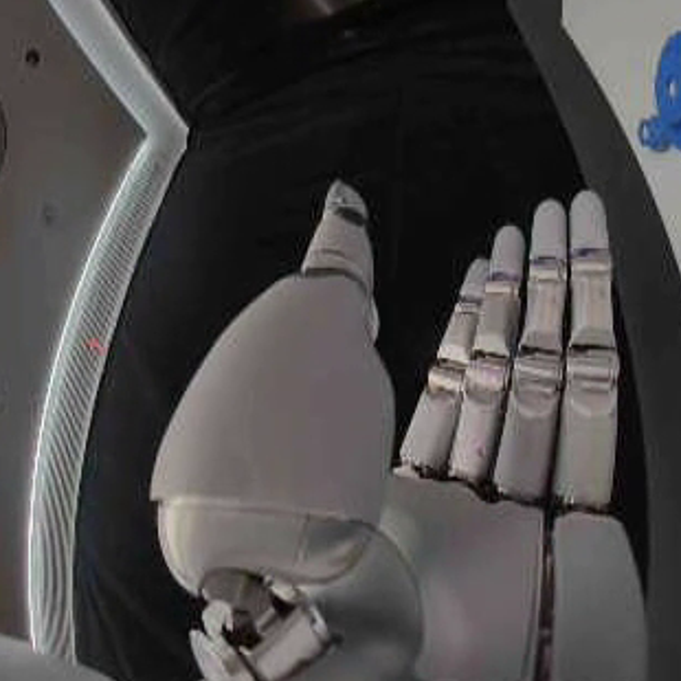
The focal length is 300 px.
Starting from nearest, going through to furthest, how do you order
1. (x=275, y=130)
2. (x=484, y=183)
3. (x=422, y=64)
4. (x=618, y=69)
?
(x=618, y=69) → (x=484, y=183) → (x=422, y=64) → (x=275, y=130)

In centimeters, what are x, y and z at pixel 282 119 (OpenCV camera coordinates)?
(-28.6, -78.7, 118.5)

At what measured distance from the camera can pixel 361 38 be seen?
39.92 inches

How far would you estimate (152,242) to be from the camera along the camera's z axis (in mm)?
1367

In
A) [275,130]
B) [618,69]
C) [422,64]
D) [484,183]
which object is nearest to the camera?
[618,69]

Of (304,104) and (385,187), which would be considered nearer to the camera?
(385,187)

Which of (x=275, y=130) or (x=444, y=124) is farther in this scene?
(x=275, y=130)

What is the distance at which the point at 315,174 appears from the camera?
3.219 ft

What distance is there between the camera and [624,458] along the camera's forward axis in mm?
336

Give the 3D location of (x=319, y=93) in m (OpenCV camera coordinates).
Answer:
(-0.118, -0.865, 1.128)

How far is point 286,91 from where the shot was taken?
1.253 m

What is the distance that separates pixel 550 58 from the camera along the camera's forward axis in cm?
26.7

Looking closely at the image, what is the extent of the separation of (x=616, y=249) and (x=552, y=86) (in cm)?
23.3

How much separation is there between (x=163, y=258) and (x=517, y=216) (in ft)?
4.722

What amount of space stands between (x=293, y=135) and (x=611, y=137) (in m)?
1.172

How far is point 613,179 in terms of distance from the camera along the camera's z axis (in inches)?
7.29

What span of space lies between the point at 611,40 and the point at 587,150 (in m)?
0.119

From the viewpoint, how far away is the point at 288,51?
1.127 meters

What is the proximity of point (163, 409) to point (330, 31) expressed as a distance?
4.593 feet

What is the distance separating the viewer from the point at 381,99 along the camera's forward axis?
3.125 feet

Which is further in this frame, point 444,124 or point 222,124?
point 222,124

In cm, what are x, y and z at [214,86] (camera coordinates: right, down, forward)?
(-74.0, -108.7, 133.0)

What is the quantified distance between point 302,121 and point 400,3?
57.9 cm
